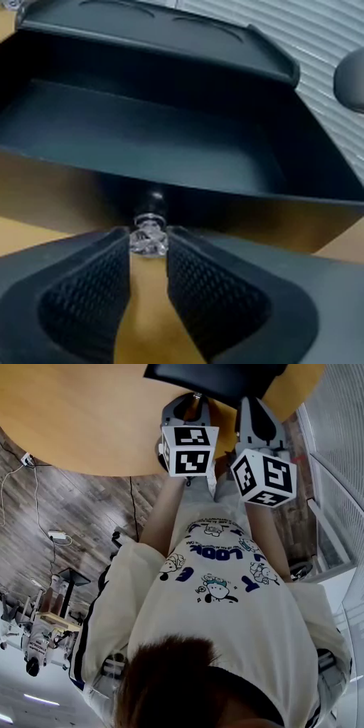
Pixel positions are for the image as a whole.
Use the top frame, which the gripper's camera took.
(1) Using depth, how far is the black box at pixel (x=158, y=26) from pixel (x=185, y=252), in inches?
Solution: 7.1 inches.
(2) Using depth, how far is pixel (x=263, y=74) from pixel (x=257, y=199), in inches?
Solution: 4.6 inches.
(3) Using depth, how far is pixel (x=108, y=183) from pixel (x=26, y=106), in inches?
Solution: 4.2 inches.
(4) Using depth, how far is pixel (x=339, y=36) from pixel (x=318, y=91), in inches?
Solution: 5.4 inches.
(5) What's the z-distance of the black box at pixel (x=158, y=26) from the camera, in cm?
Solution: 17.8 centimetres.
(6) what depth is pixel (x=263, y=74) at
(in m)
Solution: 0.181 metres.
